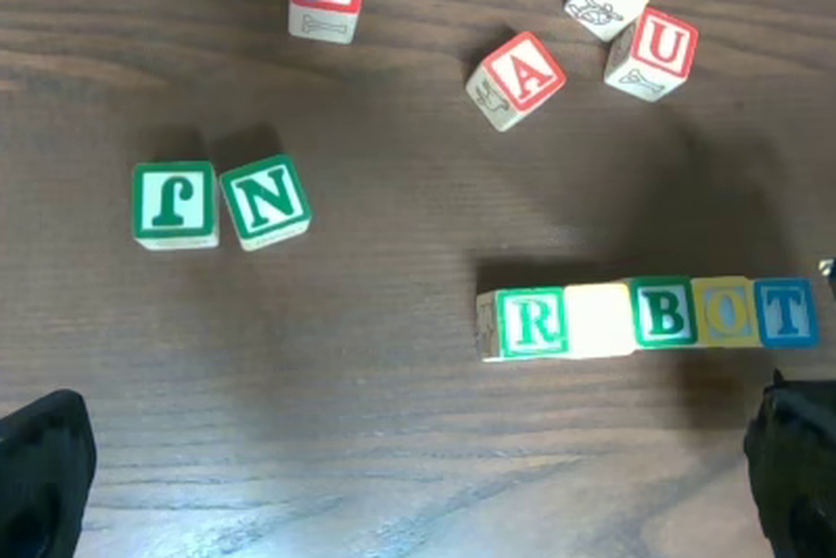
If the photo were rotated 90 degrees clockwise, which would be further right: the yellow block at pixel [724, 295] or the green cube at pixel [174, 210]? the green cube
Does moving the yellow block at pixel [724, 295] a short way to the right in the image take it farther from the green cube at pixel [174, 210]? yes
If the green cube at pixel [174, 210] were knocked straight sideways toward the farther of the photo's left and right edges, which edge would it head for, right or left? right
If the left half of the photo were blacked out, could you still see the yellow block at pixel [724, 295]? yes
